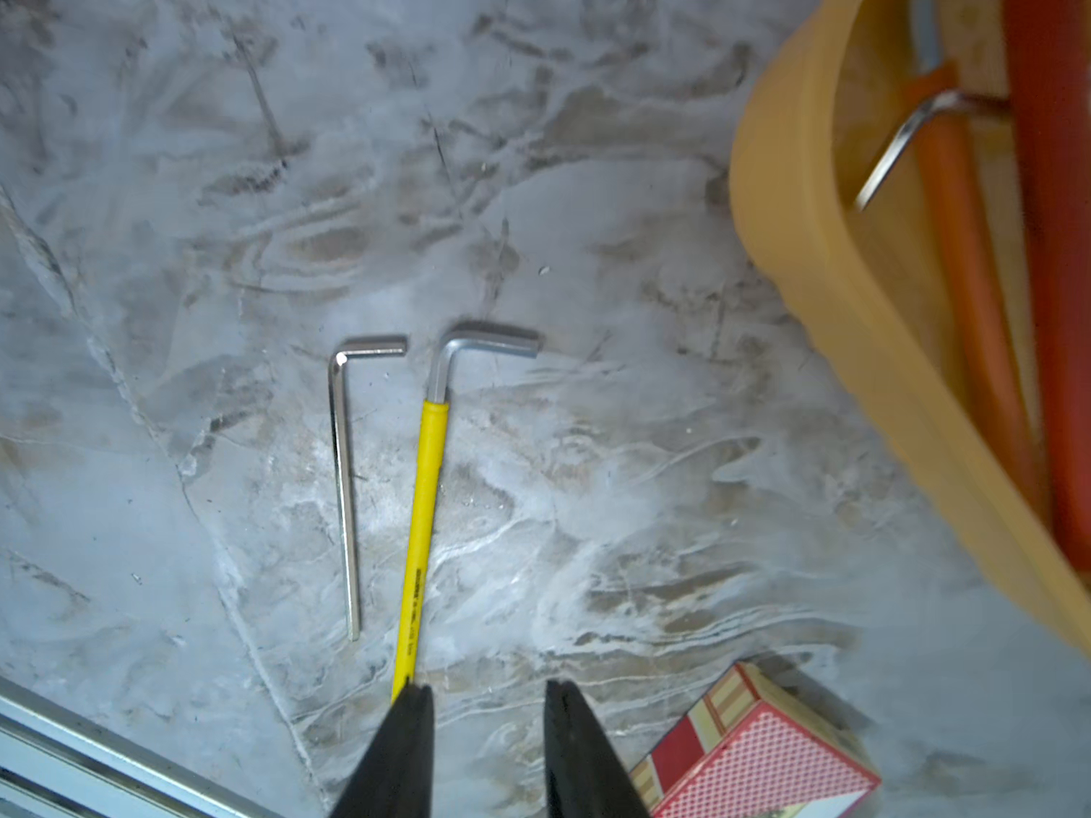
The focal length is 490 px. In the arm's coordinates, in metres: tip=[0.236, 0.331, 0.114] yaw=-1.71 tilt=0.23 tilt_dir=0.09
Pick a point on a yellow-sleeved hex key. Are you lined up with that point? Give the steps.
Yellow-sleeved hex key: pixel (424, 488)
Where the gripper would land: (509, 508)
Error right in the image ≈ -0.032 m
Error up in the image ≈ 0.010 m
Image right, in the arm's axes = (cos(yaw), sin(yaw)) = (cos(-1.71), sin(-1.71)) = (-0.139, -0.990)
Image up, in the arm's axes = (-sin(yaw), cos(yaw)) = (0.990, -0.139)
Move = error right × image right + error up × image up = -0.032 × (-0.139, -0.990) + 0.010 × (0.990, -0.139) = (0.014, 0.030) m
Target = tip + move = (0.236, 0.331) + (0.014, 0.030) = (0.250, 0.361) m
Distance to move = √(0.014² + 0.030²) = 0.033 m
Lined up (within 0.02 m)? 0.033 ≥ 0.02, so no
